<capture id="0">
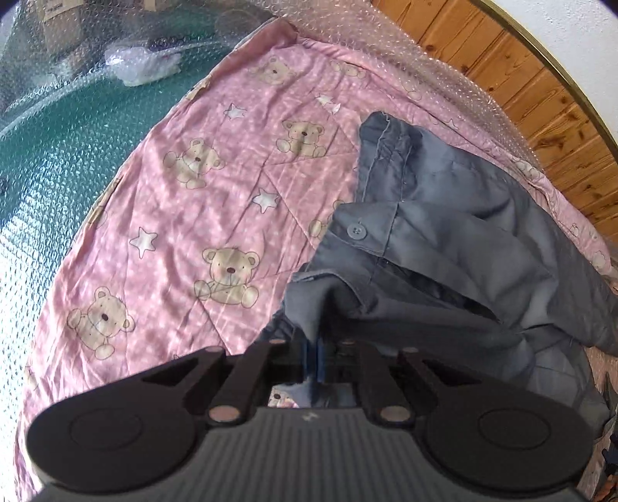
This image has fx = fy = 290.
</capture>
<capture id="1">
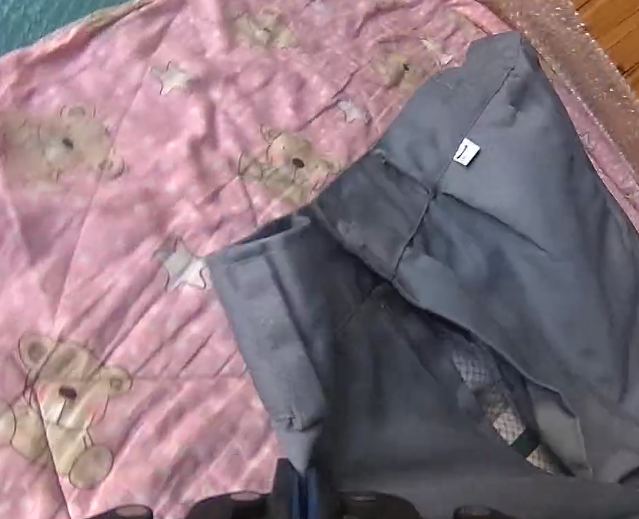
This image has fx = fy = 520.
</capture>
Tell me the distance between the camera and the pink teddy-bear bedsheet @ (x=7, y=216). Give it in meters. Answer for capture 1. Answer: 0.195 metres
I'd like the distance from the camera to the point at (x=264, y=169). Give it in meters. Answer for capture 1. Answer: 0.287 metres
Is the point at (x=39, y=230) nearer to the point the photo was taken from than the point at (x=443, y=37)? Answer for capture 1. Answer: yes
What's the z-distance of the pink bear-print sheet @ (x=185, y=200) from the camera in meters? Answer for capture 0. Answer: 0.261 metres
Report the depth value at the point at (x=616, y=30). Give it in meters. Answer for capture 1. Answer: 0.478 metres
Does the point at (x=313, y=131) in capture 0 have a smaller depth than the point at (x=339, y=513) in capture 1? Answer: no
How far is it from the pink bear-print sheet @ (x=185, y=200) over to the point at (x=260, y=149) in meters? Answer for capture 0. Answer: 0.103 metres
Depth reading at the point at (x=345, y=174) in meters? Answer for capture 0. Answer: 0.323 metres
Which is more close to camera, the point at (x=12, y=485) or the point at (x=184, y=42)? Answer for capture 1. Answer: the point at (x=12, y=485)
